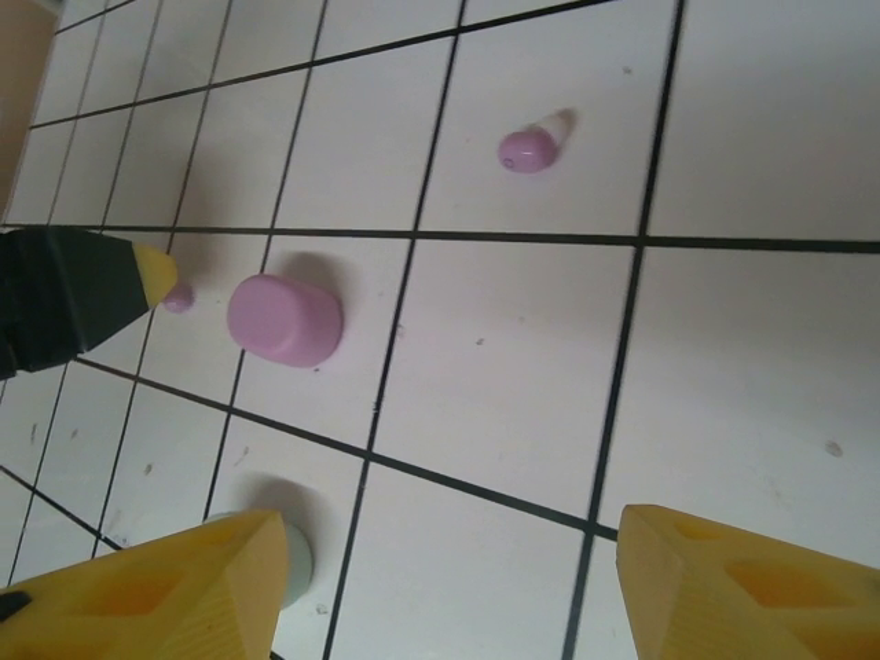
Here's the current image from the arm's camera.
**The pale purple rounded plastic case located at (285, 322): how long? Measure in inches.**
~2.2 inches

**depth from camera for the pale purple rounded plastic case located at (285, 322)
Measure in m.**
~0.242 meters

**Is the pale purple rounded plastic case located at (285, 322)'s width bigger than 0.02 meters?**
yes

